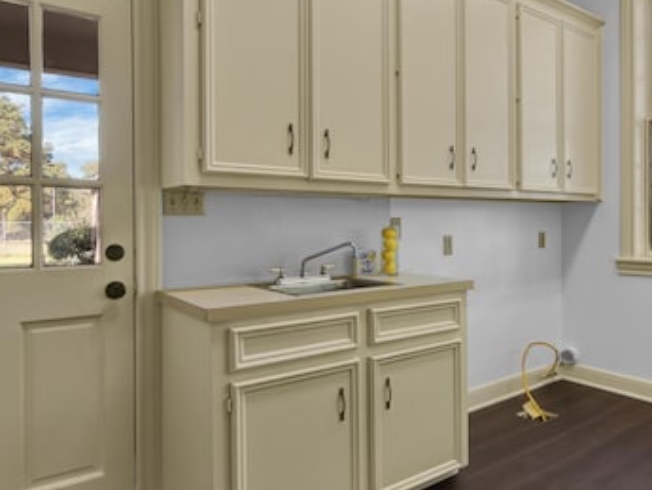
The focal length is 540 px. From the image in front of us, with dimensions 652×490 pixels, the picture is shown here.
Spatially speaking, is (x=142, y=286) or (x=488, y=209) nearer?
(x=142, y=286)

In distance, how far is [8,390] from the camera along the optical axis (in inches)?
82.2

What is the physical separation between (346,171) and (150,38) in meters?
0.93

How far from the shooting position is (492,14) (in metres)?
2.84

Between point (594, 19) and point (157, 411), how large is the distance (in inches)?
136

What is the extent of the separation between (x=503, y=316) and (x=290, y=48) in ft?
7.35

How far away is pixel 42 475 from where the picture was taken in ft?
7.06

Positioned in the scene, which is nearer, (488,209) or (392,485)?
(392,485)

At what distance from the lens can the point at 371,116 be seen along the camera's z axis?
239 cm

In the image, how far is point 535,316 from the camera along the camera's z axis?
3651 mm

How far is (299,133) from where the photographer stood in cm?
220

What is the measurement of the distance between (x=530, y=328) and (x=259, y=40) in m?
2.63

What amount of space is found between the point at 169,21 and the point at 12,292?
1.12 m

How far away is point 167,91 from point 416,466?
182 centimetres

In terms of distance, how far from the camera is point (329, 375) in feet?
6.80

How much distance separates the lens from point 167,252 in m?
2.34

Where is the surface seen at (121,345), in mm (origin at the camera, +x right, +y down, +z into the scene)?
(-765, 383, 2264)

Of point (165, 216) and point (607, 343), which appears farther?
point (607, 343)

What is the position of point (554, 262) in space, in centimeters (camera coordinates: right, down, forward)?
(168, 13, 378)

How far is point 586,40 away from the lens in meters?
3.38

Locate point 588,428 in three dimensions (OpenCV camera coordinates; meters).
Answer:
(1.48, 1.04, 2.91)
